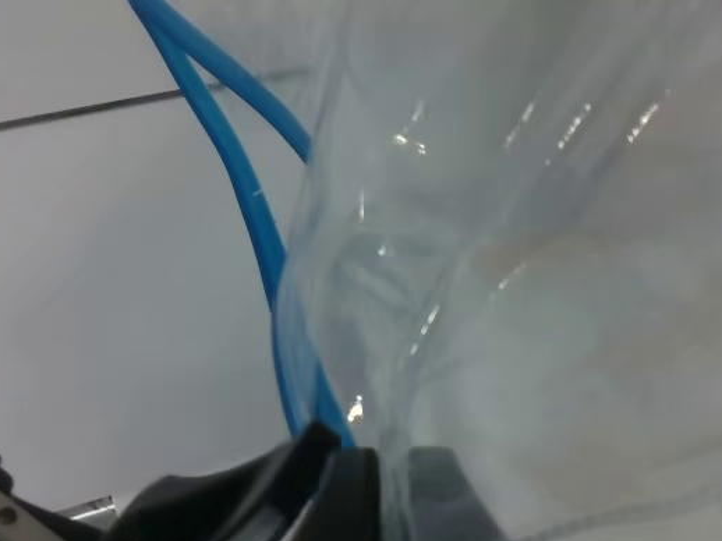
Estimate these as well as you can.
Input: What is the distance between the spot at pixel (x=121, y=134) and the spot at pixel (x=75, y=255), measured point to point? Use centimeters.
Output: I'd say 12.4 centimeters.
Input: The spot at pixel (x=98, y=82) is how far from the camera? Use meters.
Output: It's 0.772 meters away.
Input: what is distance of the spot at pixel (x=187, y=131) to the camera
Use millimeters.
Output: Somewhere near 796 millimeters.
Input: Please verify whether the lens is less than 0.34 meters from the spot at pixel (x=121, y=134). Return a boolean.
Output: False
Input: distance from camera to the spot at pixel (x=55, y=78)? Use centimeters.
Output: Roughly 76.4 centimeters from the viewpoint.
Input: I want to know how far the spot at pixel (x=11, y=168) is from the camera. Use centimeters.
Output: Estimated at 78.1 centimeters.
